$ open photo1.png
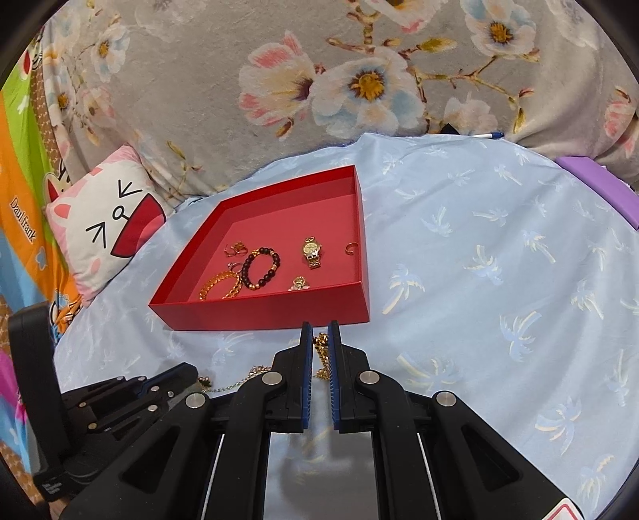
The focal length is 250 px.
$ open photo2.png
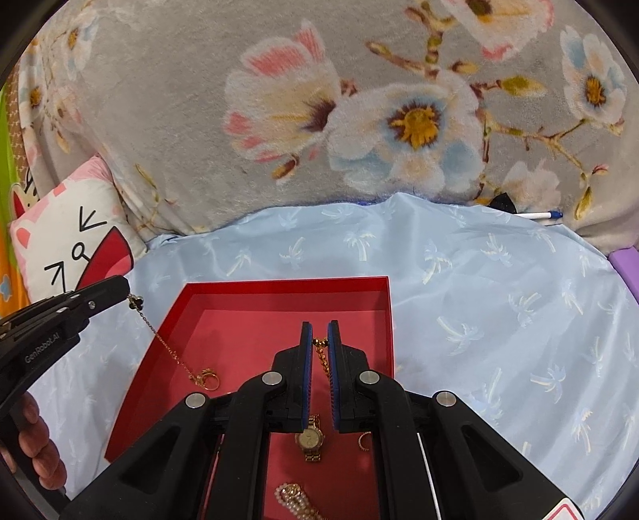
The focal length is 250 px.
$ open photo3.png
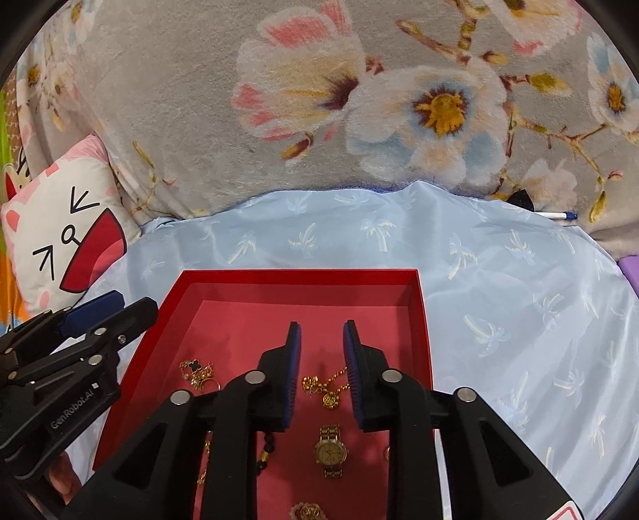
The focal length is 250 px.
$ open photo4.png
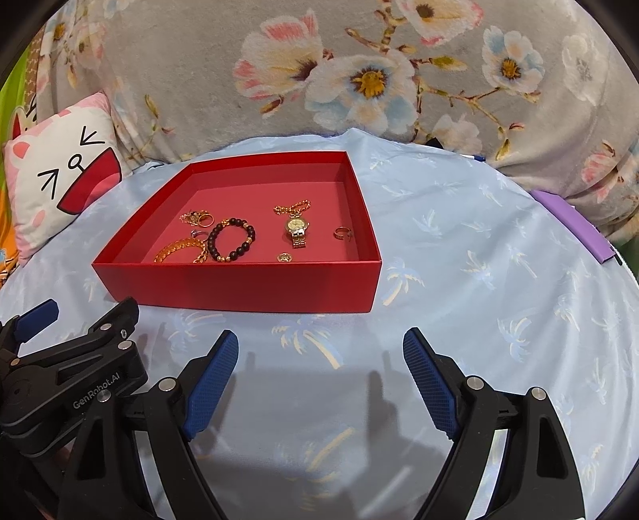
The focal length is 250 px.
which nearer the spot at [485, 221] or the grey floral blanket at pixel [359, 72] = spot at [485, 221]
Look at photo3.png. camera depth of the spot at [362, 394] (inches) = 2.9
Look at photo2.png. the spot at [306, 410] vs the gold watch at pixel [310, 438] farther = gold watch at pixel [310, 438]
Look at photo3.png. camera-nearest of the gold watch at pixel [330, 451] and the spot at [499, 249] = gold watch at pixel [330, 451]
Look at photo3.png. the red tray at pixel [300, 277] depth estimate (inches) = 8.8
